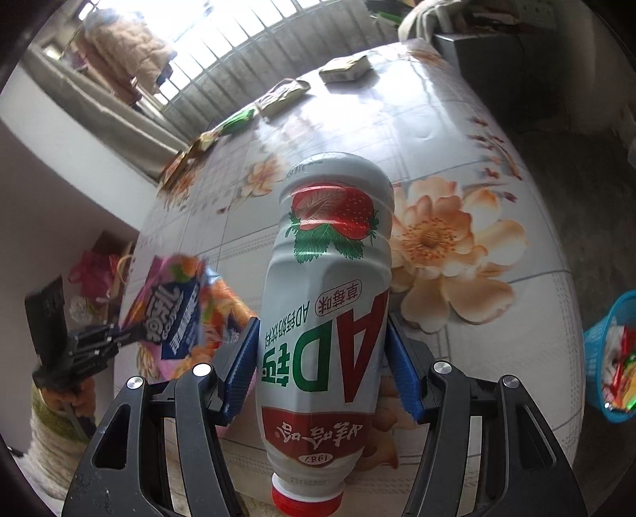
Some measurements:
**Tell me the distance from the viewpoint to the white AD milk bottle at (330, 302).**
0.086 meters

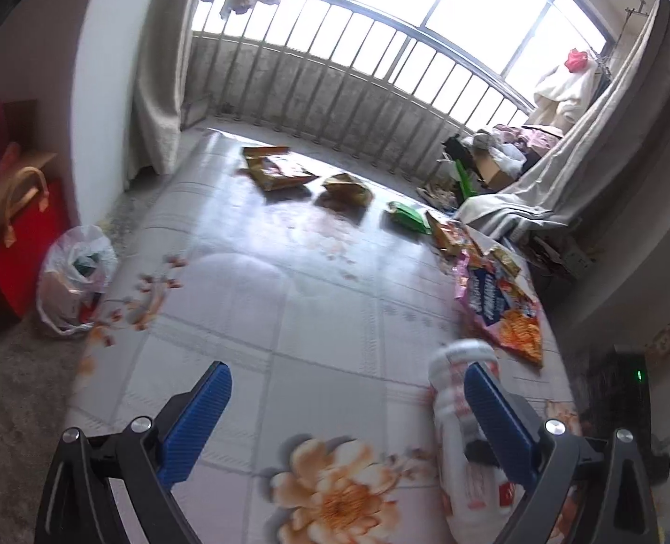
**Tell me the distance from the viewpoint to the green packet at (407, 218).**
0.434 meters

